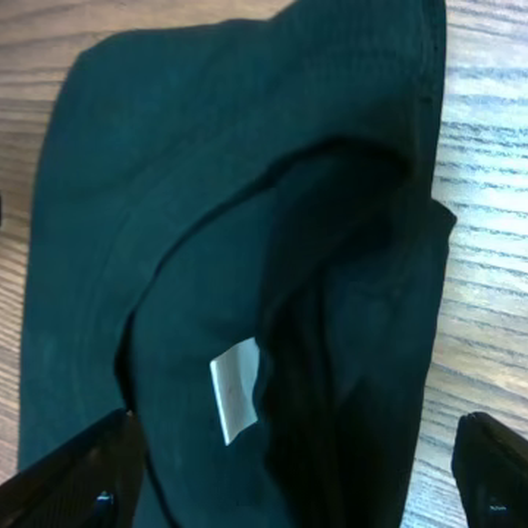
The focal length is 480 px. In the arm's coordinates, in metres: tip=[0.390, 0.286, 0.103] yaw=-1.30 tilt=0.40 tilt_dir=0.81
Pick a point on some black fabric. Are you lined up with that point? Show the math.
Black fabric: at (238, 220)
Spot straight below the gripper: (347, 333)
Gap right in the image ≈ -0.046 m
Gap up in the image ≈ 0.042 m
Image right, in the arm's axes = (cos(yaw), sin(yaw)) = (cos(-1.30), sin(-1.30)) = (0.267, -0.964)
Image up, in the arm's axes = (-sin(yaw), cos(yaw)) = (0.964, 0.267)
Move = gap right * image right + gap up * image up = -0.046 * (0.267, -0.964) + 0.042 * (0.964, 0.267) = (0.028, 0.056) m
Target = tip + move = (0.390, 0.286) + (0.028, 0.056) = (0.418, 0.342) m
Length of the move = sqrt(0.028^2 + 0.056^2) = 0.063 m
Lined up (within 0.02 m)? 0.063 >= 0.02, so no
